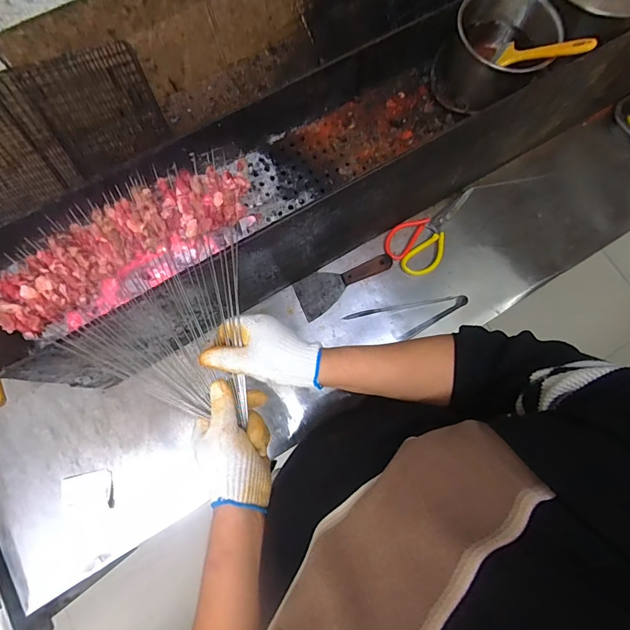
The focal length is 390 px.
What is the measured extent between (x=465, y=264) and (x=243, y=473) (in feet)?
1.873

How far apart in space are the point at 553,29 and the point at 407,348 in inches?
22.63

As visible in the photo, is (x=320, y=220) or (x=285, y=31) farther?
(x=285, y=31)

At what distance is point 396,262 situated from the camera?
2.534 feet

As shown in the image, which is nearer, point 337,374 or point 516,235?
point 337,374

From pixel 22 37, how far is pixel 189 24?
292 millimetres

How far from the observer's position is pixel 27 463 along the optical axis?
69.4 centimetres

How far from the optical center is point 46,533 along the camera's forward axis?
0.672 metres

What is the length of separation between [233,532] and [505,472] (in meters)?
0.279

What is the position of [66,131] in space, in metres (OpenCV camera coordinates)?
(-0.436, -0.322, 0.676)

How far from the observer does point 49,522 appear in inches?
26.57

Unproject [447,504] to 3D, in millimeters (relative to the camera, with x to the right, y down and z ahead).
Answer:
(86, 123, 255)

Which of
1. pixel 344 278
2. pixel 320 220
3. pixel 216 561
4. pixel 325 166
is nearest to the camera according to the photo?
pixel 216 561

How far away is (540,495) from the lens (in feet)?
0.747

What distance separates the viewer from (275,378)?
0.441 metres

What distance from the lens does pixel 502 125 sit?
2.058 feet

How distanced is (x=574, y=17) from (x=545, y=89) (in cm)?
12.3

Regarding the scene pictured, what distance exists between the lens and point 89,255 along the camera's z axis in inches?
18.94

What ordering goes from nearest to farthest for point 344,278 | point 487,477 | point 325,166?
1. point 487,477
2. point 325,166
3. point 344,278

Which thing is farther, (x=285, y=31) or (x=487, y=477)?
(x=285, y=31)

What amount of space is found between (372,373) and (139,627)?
5.050ft

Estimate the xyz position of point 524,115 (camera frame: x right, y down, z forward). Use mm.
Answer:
(354, -338, 644)

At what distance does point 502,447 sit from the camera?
27.4 centimetres
